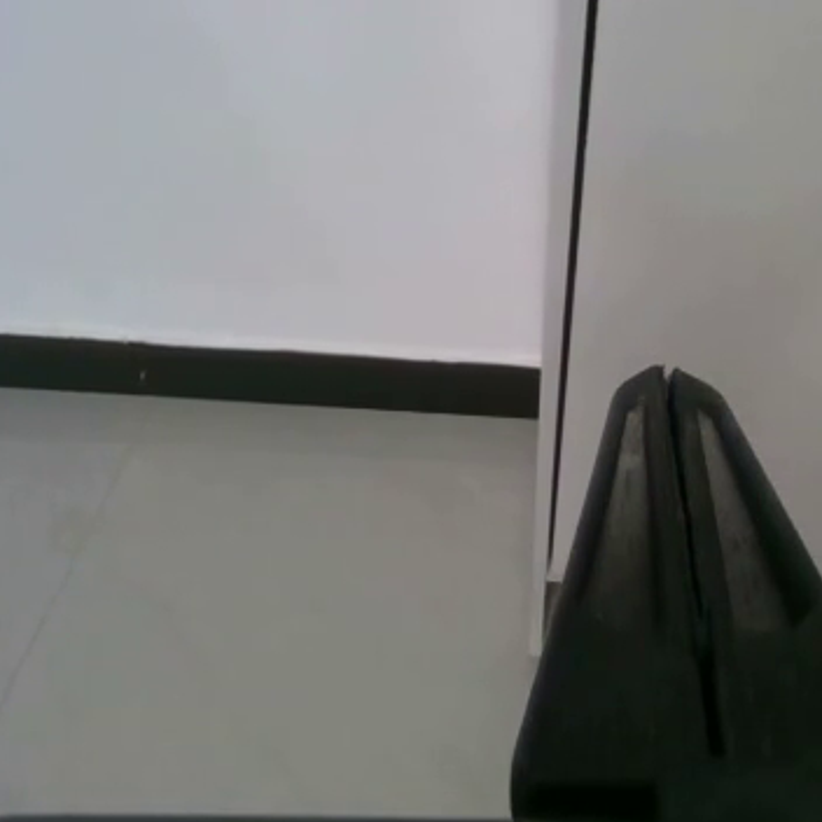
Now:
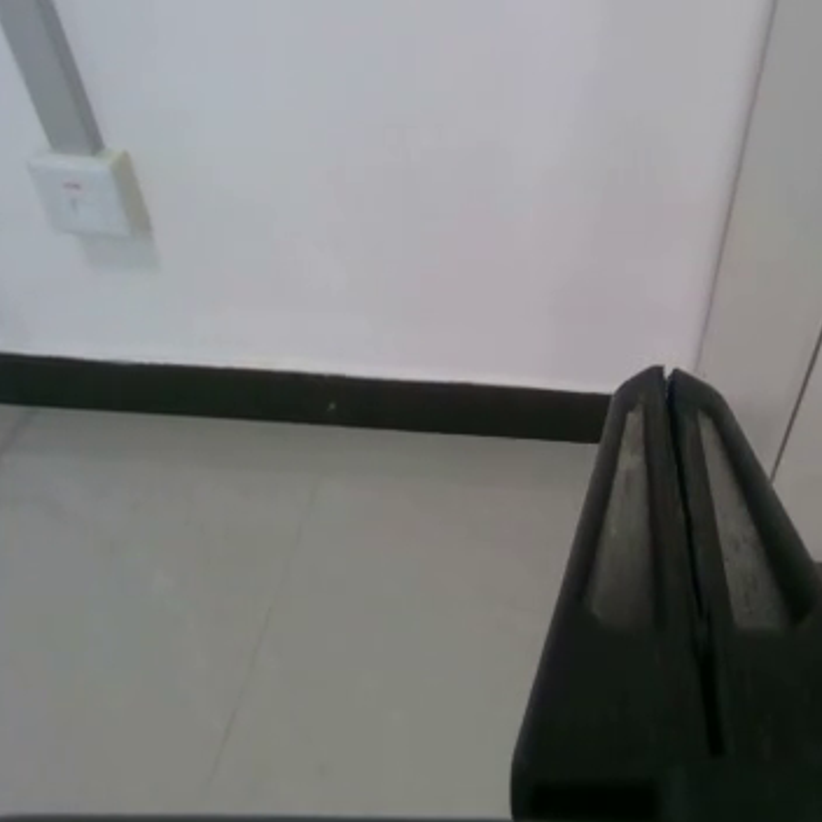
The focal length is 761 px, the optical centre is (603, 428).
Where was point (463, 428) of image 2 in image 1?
[288, 399]
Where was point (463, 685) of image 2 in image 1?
[240, 702]
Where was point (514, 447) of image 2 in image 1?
[345, 421]
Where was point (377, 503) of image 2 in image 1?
[178, 487]
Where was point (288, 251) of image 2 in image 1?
[38, 201]
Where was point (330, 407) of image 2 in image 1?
[133, 376]
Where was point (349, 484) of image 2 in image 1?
[150, 465]
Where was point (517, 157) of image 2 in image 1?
[280, 89]
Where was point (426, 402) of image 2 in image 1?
[239, 372]
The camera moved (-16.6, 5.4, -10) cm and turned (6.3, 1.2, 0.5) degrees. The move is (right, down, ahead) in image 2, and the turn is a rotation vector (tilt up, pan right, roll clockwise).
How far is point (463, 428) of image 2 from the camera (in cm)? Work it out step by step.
In image 1: (288, 399)
Lens distortion: small
Corrected for the turn = (288, 399) rotated by (-6.3, -1.2, -0.5) degrees = (269, 486)
Parallax in x = 269 − 463 = -194 px
Pixels from centre = 269 − 603 = -334 px
Depth = (focal length × move right − pixels from centre × move ahead) / parallax = (761 × (-16.6) − (-334) × (-10)) / (-194) = (-12632.6 − 3340) / (-194) = -15972.6 / (-194) = 82.3 cm
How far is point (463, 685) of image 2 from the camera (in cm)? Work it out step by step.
In image 1: (240, 702)
Lens distortion: small
Corrected for the turn = (240, 702) rotated by (-6.3, -1.2, -0.5) degrees = (205, 808)
Parallax in x = 205 − 463 = -258 px
Pixels from centre = 205 − 603 = -398 px
Depth = (focal length × move right − pixels from centre × move ahead) / parallax = (761 × (-16.6) − (-398) × (-10)) / (-258) = (-12632.6 − 3980) / (-258) = -16612.6 / (-258) = 64.4 cm
